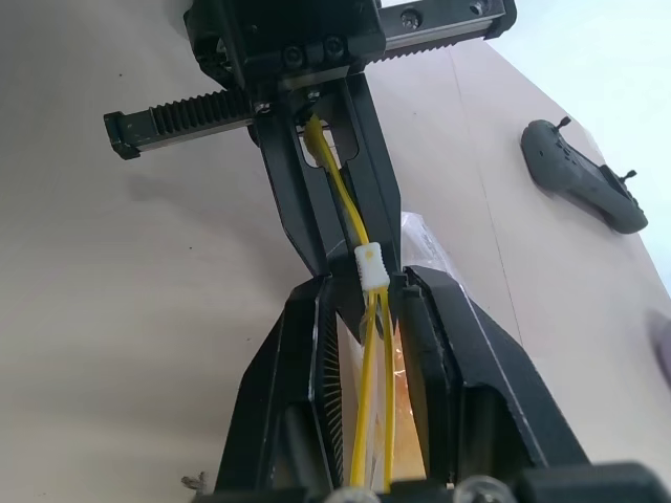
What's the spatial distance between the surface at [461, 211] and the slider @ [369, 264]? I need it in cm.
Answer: 19.6 cm or so.
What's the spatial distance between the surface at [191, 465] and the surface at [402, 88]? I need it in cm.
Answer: 28.0 cm or so.
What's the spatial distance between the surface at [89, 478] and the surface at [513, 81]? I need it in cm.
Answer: 57.0 cm or so.
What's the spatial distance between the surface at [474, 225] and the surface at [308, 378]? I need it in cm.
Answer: 23.8 cm or so.
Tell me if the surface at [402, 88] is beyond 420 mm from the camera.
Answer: No
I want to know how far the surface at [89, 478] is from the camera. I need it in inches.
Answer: Depth: 3.9 in.
